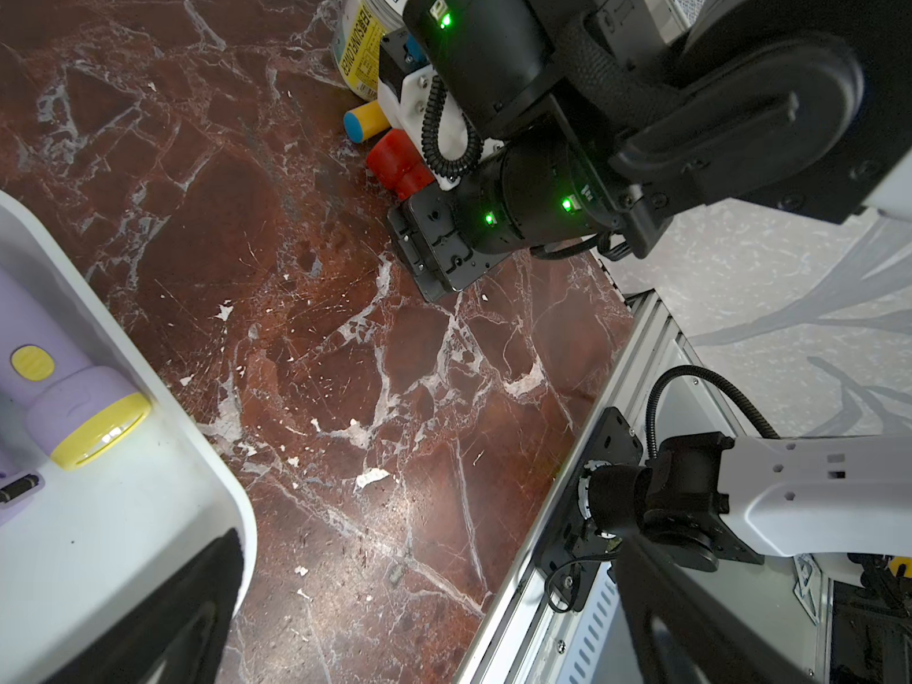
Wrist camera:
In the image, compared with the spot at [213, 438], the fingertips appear lower.
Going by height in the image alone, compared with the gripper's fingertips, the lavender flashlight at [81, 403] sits higher.
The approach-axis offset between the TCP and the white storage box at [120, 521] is 9.1 centimeters.
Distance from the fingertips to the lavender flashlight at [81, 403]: 19.9 centimeters.
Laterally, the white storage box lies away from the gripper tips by 17.6 centimeters to the left.
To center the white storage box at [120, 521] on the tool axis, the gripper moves 17.6 centimeters to the left and 10.1 centimeters down.
